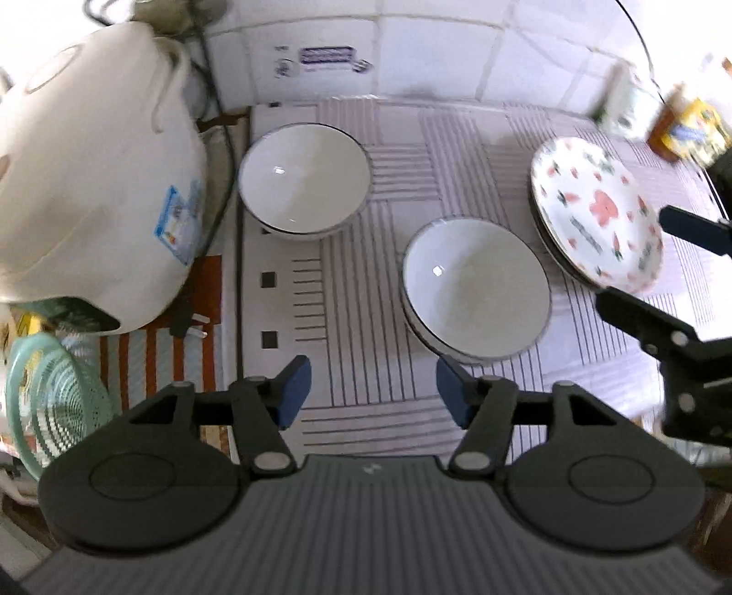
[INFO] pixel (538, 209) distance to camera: 29.9 centimetres
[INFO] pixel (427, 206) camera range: 34.7 centimetres
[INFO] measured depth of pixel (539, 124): 40.4 centimetres
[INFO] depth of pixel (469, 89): 40.0 centimetres
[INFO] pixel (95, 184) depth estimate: 14.4 centimetres
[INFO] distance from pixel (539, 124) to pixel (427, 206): 23.7 centimetres
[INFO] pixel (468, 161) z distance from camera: 37.0 centimetres
